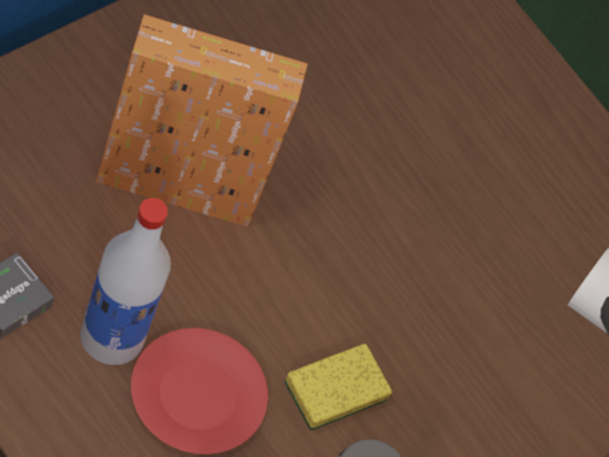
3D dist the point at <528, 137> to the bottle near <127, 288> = 0.69 m
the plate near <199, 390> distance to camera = 2.80 m
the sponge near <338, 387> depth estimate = 2.82 m
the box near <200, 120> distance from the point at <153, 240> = 0.22 m
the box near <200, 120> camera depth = 2.76 m
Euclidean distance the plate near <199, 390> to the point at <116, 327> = 0.15 m
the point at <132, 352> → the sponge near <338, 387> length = 0.25 m
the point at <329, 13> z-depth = 3.12 m
